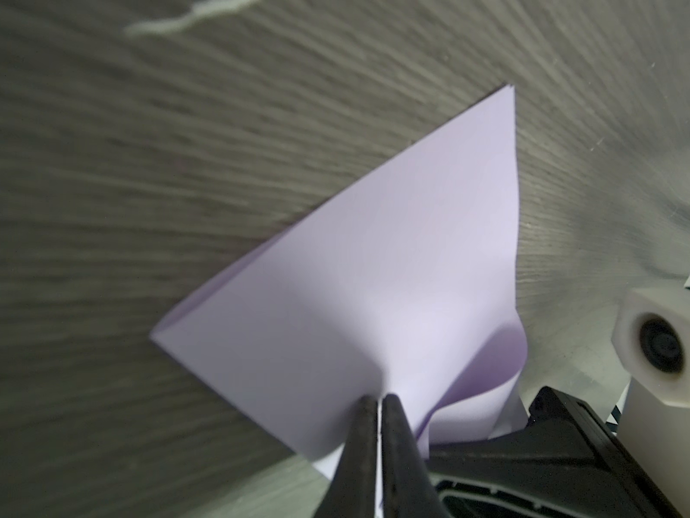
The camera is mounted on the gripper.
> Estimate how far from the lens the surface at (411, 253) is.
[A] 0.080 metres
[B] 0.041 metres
[A] 0.080 metres
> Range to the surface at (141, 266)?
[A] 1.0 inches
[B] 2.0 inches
[B] 2.0 inches
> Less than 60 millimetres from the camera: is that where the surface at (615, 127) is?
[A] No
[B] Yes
[A] No
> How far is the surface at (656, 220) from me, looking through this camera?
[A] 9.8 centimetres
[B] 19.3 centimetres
[B] 19.3 centimetres
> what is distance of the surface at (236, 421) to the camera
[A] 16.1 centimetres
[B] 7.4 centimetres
[B] 7.4 centimetres
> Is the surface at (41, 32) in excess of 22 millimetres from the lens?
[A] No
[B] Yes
[B] Yes
